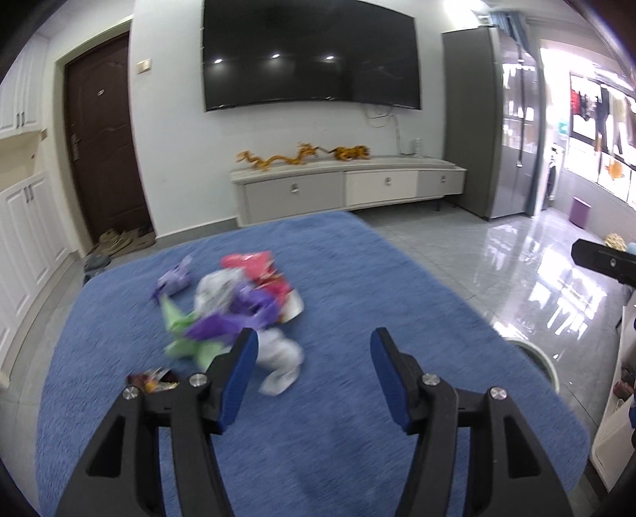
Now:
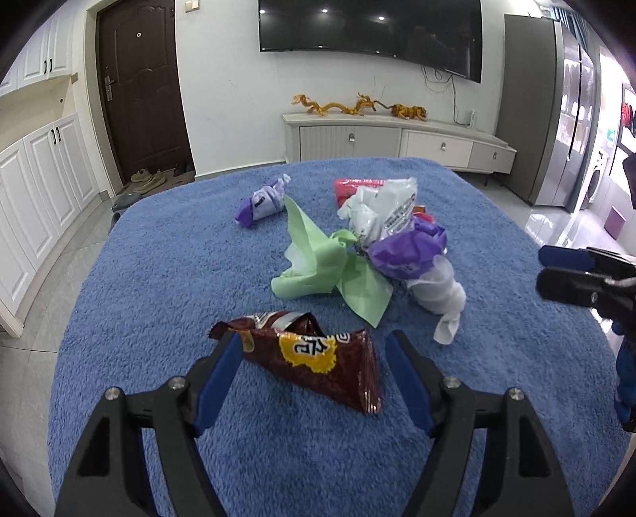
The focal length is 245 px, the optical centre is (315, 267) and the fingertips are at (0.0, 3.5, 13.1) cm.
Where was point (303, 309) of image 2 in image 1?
[182, 366]
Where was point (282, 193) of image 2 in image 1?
[183, 274]
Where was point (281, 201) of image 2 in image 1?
[180, 283]
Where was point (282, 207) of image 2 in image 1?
[182, 286]
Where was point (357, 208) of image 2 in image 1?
[195, 298]
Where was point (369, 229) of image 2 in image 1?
[198, 313]
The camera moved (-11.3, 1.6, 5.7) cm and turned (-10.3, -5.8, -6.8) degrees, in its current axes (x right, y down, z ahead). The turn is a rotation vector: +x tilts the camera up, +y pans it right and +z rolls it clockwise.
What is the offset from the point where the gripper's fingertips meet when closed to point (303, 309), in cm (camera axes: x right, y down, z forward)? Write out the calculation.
Same point in image 1: (182, 366)
Lens distortion: too large to triangulate
Estimated depth ≈ 17.5 cm
Right of the camera = (x - centre x) * depth / focal length = (303 - 315) * 17.5 / 245 = -0.9 cm
Down from the camera = (y - centre y) * depth / focal length = (309 - 267) * 17.5 / 245 = 3.0 cm
Offset = (right, down, depth) - fingertips = (-0.9, 3.0, 17.5) - (0.0, 3.5, 13.1) = (-0.9, -0.5, 4.4) cm
Between the fingers? no
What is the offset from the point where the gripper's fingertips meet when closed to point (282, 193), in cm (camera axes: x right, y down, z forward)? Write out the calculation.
Same point in image 1: (183, 274)
Lens distortion: too large to triangulate
Estimated depth ≈ 25.9 cm
Right of the camera ≈ -3.6 cm
Down from the camera ≈ -8.2 cm
Offset = (right, down, depth) - fingertips = (-3.6, -8.2, 25.9) - (0.0, 3.5, 13.1) = (-3.6, -11.7, 12.8) cm
Between the fingers? no
